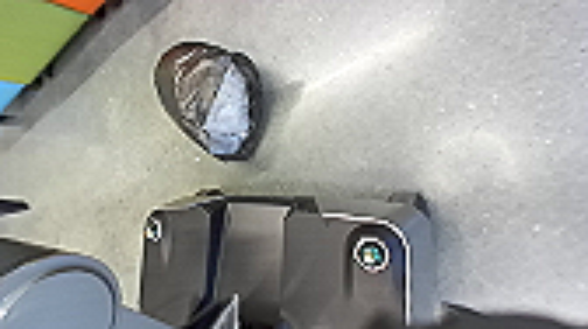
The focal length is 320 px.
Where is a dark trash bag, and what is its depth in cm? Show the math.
Position in the image: (208, 78)
Opposite edges: (208, 47), (208, 152)
Size in the image = 152 − 47 = 105 px
True size ≈ 26.6 cm
Depth = focal length × true size ÷ size in the image = 320 × 26.6 ÷ 105 = 81.1 cm
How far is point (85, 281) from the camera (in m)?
0.296
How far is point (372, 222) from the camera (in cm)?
52.0
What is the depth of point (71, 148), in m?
1.505
